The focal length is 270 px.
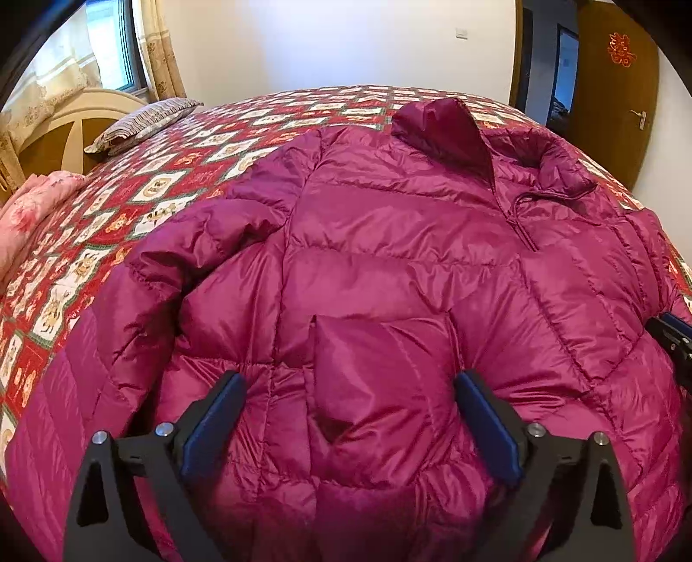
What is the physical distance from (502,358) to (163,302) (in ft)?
0.500

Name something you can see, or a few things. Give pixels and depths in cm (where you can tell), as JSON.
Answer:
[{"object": "magenta puffer jacket", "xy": [389, 242], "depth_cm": 13.5}, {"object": "striped pillow", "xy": [143, 123]}, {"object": "cream headboard", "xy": [65, 130]}, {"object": "pink blanket", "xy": [30, 208]}]

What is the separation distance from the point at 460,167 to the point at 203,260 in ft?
0.691

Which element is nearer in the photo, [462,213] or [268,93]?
[462,213]

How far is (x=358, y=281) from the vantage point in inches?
4.62

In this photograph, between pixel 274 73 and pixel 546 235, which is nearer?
pixel 546 235

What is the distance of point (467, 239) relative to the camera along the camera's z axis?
0.142 meters

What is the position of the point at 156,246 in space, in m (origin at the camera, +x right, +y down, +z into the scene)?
(-0.097, -0.026, 0.108)

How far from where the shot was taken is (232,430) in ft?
0.283

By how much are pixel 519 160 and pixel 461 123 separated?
13.0 cm

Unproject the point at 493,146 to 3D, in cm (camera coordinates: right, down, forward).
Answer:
(17.9, -18.6, 25.3)

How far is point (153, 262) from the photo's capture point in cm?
10.4

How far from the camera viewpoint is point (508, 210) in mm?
179

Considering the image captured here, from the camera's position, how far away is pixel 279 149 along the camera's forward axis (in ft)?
0.701

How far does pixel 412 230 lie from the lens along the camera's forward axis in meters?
0.143

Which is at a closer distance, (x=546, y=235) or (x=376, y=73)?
(x=546, y=235)

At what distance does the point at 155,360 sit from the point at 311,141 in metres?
0.212

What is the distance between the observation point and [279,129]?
0.393 metres
